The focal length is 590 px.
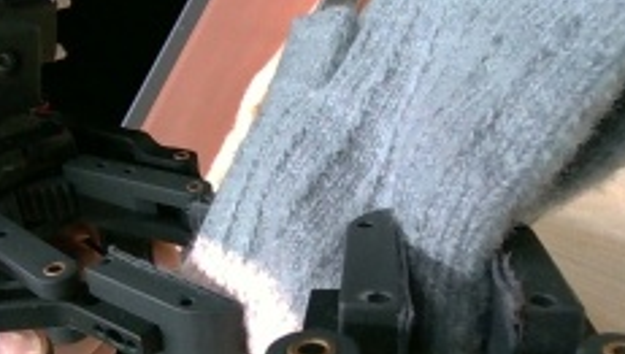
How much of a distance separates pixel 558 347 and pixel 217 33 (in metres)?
0.399

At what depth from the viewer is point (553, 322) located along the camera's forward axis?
0.226 ft

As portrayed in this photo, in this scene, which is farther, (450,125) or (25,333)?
(25,333)

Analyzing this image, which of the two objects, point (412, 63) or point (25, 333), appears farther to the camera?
point (25, 333)

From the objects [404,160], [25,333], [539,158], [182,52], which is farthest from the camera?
[182,52]

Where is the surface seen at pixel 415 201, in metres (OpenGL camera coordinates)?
(0.017, -0.004, -0.097)

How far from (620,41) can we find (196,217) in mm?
133

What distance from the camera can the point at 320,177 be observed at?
128mm

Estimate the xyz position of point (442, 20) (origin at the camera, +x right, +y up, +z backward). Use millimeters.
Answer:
(25, 29, -110)

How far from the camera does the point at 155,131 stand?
43.0 centimetres

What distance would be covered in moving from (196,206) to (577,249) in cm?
14.5

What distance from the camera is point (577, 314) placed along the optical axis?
0.069 metres

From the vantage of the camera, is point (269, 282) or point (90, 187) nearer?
point (269, 282)

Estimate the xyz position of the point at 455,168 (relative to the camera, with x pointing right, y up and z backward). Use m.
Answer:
(0.023, 0.001, -0.091)

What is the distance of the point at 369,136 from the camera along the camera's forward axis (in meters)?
0.122

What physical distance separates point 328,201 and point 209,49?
1.096 ft

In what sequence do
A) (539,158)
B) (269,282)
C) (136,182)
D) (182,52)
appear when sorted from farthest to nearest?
(182,52) > (136,182) > (269,282) > (539,158)

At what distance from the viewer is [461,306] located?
0.286ft

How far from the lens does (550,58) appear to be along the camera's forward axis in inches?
3.24

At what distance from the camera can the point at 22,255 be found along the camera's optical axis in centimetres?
15.5

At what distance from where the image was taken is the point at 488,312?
8.5 centimetres

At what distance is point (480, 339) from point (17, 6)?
0.548ft
